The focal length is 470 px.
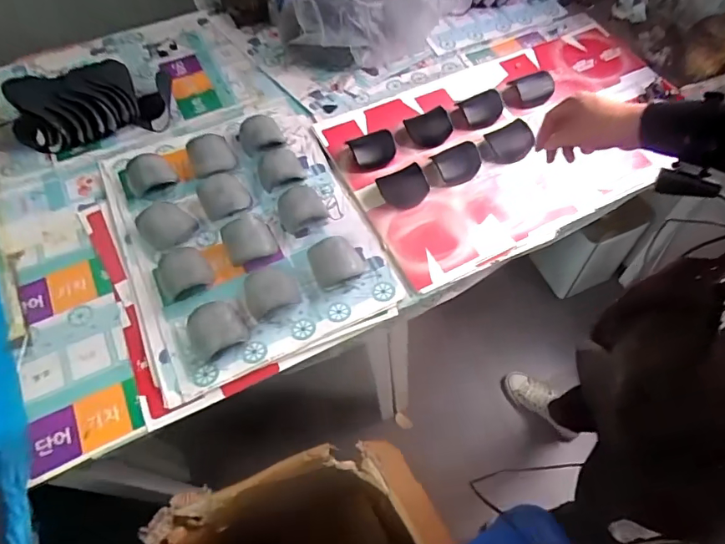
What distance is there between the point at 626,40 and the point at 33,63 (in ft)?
4.988

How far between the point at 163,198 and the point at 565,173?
79.3 cm

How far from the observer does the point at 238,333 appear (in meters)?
0.782

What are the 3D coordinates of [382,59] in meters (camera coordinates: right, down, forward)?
(0.059, -0.502, 1.153)

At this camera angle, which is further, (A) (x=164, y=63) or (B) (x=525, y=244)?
(A) (x=164, y=63)

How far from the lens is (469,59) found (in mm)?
1174

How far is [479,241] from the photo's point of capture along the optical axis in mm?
856

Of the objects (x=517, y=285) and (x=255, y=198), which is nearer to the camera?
(x=255, y=198)

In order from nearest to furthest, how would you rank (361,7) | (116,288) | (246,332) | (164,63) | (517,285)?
(246,332)
(116,288)
(361,7)
(164,63)
(517,285)

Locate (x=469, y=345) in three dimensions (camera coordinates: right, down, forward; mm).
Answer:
(388, 263, 1603)

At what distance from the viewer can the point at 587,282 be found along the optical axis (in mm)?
1624

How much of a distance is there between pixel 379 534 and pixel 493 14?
1.422 metres

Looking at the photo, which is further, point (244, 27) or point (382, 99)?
point (244, 27)

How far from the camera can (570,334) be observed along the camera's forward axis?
167.3 centimetres

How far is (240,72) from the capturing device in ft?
4.144

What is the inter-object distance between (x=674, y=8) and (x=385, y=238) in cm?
102.1

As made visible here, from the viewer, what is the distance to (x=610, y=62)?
3.774 feet

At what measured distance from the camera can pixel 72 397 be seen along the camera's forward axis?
2.595 feet

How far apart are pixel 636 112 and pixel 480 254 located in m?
0.363

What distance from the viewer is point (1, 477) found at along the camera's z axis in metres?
0.736

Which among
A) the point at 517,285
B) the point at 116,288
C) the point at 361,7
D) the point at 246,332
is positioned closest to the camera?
the point at 246,332

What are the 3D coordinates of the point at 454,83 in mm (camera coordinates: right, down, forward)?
(224, -436, 1101)

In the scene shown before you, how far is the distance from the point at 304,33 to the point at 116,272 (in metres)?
0.653
